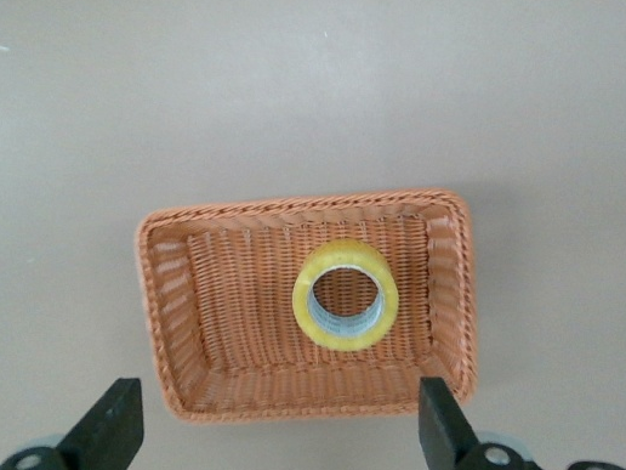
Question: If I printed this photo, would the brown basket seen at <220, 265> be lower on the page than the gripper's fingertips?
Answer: No.

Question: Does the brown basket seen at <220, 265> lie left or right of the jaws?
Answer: My answer: left.

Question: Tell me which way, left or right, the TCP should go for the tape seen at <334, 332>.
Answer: Right, no doubt.

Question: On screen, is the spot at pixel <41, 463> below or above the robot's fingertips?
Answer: The spot at pixel <41, 463> appears below the robot's fingertips in the 2D image.

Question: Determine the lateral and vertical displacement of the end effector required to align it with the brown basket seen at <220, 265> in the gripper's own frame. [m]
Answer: It's 0.097 m left and 0.035 m down in the gripper's frame.

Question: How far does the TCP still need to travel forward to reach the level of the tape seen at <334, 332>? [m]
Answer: Around 0.338 m forward.

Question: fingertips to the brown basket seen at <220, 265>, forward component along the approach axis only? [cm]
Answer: Something like 38.2 cm.

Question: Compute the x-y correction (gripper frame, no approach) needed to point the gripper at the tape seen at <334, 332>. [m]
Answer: The in-plane displacement from the gripper axis to the tape seen at <334, 332> amounts to 0.034 m right and 0.099 m down.

